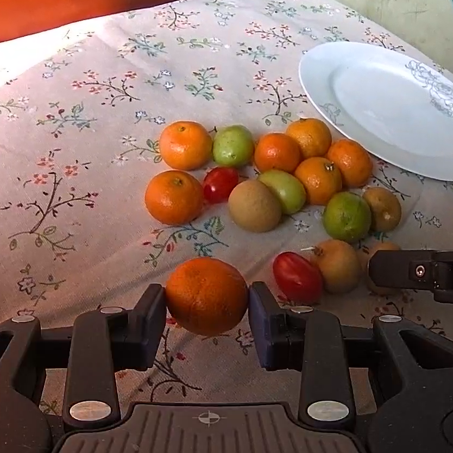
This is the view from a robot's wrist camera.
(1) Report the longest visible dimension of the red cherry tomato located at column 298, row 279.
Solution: 3.0cm
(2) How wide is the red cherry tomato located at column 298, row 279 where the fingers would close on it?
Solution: 2.1cm
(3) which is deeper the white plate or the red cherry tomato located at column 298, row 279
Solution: The white plate
